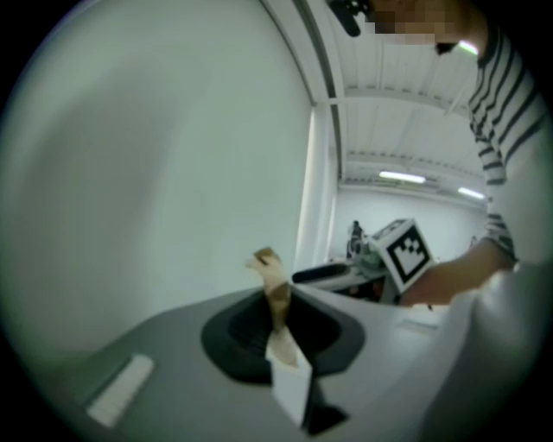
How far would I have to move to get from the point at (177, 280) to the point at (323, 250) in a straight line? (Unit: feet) ~6.8 feet
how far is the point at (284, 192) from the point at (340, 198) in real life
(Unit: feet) ~12.0 feet
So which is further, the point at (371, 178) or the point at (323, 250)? the point at (371, 178)
